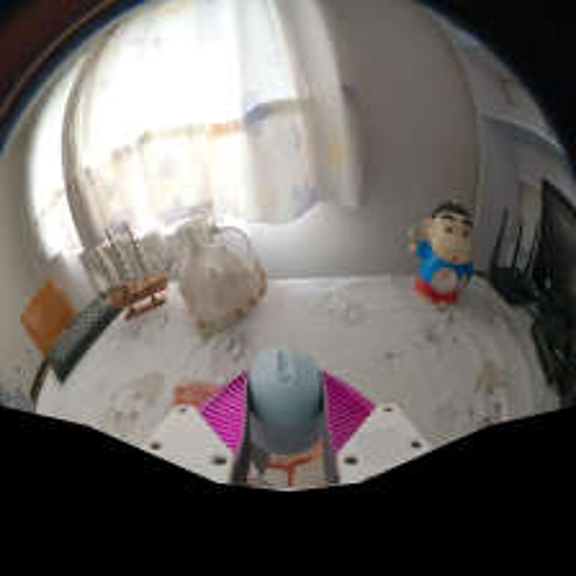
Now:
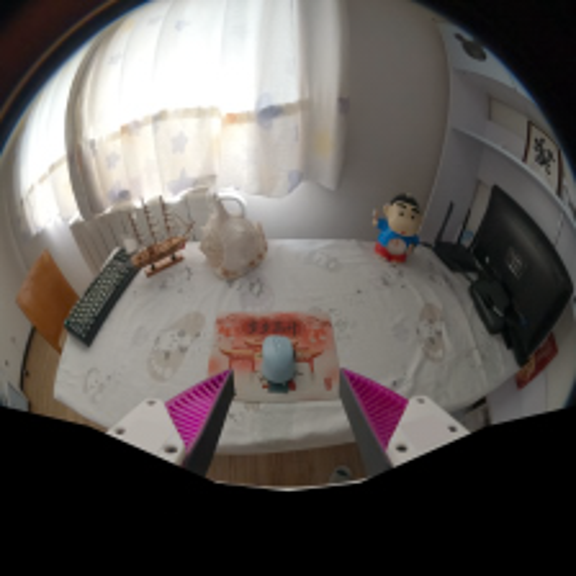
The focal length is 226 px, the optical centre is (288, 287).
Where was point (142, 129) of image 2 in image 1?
[133, 155]
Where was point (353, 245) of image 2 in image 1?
[386, 282]
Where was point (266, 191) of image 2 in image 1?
[267, 217]
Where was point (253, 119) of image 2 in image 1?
[242, 128]
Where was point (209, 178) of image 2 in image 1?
[208, 206]
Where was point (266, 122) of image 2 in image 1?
[254, 127]
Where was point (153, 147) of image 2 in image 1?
[142, 174]
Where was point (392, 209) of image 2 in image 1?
[434, 225]
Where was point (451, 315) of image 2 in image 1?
[513, 373]
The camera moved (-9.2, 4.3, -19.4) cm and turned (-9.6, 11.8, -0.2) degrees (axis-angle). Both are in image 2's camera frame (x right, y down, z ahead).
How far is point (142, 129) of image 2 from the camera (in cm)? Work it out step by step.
Match in image 1: (133, 155)
Lens distortion: too large to triangulate
Estimated depth ≈ 49.9 cm
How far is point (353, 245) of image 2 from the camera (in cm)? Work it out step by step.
Match in image 1: (386, 282)
Lens distortion: too large to triangulate
Estimated depth ≈ 72.3 cm
